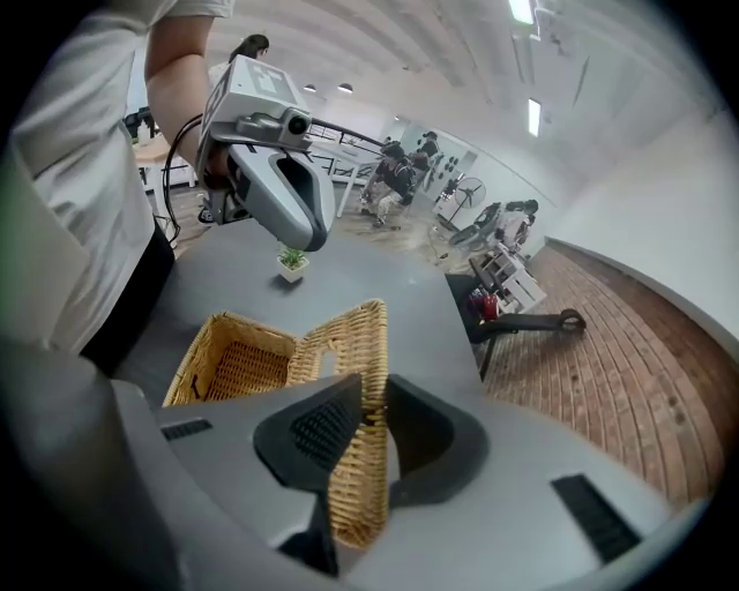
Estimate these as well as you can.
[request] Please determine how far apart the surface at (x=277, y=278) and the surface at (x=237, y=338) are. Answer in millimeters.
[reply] 169 mm.
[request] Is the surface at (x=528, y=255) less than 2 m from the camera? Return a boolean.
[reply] False
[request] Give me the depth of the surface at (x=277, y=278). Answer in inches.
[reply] 14.2 in.
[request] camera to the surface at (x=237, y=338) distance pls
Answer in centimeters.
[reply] 22.9 cm.
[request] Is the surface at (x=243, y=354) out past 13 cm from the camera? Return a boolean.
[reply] True
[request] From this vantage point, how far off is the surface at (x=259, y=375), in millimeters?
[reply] 226 mm.
